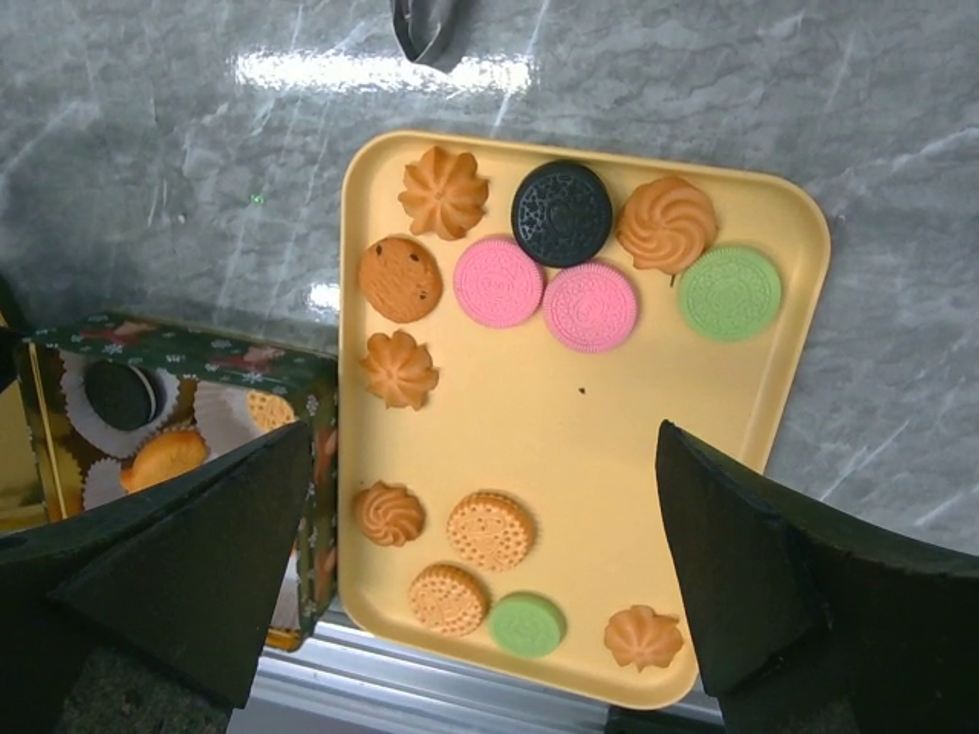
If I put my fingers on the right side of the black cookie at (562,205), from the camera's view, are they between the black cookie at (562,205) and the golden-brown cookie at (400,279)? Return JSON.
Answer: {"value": "no"}
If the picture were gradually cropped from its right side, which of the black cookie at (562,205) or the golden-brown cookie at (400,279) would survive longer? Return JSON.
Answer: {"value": "the golden-brown cookie"}
